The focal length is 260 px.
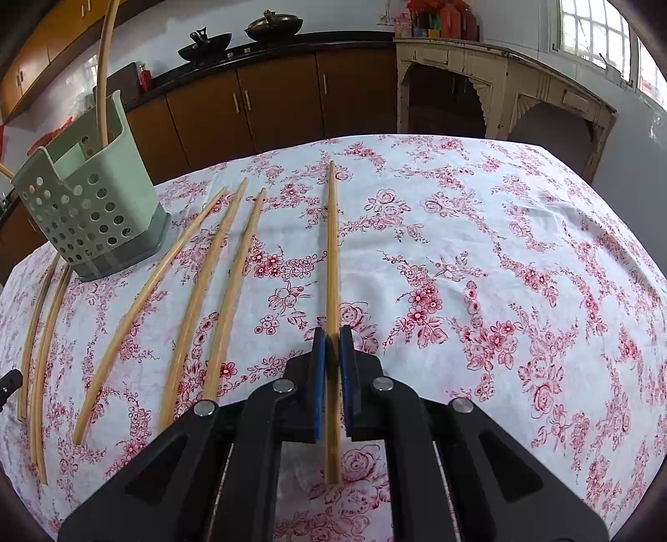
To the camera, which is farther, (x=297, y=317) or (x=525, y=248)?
(x=525, y=248)

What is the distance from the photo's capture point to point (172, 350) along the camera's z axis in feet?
0.42

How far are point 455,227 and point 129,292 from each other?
263 mm

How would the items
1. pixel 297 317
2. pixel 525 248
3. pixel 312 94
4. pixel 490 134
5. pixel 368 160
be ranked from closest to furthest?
pixel 297 317 < pixel 525 248 < pixel 368 160 < pixel 490 134 < pixel 312 94

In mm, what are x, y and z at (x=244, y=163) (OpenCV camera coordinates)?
(-105, -127, 272)

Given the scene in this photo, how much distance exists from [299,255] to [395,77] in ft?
4.40

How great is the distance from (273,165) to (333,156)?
0.07 meters

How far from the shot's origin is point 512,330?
0.12 meters

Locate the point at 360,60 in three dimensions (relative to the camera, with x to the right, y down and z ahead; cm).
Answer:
(13.2, -101.7, 92.9)

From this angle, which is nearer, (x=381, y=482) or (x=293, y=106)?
(x=381, y=482)

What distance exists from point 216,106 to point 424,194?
1233 millimetres

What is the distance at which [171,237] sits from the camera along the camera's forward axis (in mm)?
197

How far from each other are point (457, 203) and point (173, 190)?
309 millimetres

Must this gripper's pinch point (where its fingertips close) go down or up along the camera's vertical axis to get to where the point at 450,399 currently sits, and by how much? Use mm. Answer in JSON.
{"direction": "down", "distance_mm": 25}

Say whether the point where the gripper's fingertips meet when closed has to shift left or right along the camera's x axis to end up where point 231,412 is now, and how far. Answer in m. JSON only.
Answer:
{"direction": "left", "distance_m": 0.034}

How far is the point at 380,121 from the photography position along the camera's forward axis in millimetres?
1219

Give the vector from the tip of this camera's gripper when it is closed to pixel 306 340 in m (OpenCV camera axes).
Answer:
(-0.015, 0.000, 0.001)

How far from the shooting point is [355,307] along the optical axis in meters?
0.14

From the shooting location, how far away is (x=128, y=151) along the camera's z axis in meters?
0.14

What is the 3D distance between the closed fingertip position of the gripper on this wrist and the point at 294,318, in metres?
0.03

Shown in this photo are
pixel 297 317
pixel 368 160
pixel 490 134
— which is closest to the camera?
pixel 297 317

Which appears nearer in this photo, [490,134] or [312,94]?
[490,134]

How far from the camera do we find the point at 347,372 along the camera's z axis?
0.09 m

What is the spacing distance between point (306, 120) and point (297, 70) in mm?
281

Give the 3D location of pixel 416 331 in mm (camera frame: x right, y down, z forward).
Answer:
(44, 32, 129)

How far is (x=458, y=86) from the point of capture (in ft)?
3.42

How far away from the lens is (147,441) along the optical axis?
0.09 metres
